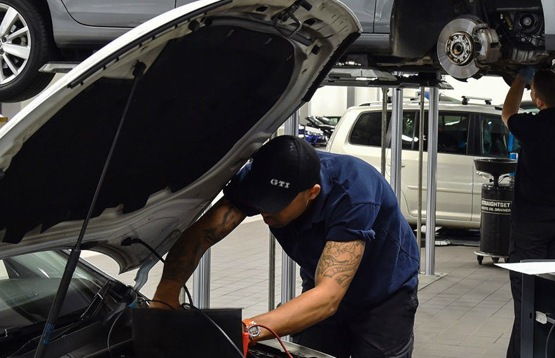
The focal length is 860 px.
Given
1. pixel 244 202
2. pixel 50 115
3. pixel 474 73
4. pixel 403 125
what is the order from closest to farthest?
pixel 50 115 < pixel 244 202 < pixel 474 73 < pixel 403 125

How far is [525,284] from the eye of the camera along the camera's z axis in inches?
136

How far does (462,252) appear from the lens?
10.6 meters

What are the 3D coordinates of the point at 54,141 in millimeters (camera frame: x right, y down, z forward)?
(-486, -84, 1920)

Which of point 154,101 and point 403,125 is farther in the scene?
point 403,125

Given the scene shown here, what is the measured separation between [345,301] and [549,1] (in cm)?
202

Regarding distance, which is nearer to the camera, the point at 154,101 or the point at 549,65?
the point at 154,101

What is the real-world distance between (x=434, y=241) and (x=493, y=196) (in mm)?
941

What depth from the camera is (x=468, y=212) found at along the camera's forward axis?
10.6 meters

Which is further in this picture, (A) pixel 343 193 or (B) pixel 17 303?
(A) pixel 343 193

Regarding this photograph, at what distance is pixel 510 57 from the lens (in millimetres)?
4483

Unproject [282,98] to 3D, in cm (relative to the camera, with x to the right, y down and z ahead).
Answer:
(1, -24, 251)

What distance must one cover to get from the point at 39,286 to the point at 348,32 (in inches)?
45.7

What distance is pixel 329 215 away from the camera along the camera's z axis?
3.00 m

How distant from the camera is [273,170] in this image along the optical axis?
2713 mm

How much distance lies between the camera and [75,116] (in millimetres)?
1896

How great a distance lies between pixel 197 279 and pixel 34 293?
2.42 metres

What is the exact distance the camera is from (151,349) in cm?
231

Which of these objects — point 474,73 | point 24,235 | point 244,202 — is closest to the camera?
point 24,235

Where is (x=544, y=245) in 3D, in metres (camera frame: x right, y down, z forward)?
(1.47, 0.37, 4.69)

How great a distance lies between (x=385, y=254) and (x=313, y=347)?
472mm

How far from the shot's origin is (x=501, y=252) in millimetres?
9185

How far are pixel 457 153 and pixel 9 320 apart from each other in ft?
28.4
